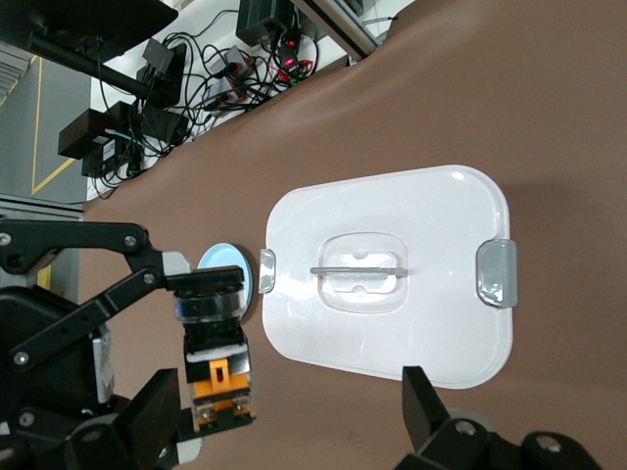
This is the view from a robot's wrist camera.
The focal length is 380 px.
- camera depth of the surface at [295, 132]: 29.8 inches
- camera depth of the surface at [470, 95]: 22.1 inches
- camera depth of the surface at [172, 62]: 41.6 inches
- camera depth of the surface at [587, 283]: 17.7 inches
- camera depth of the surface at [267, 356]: 28.6 inches
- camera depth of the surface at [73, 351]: 7.5 inches
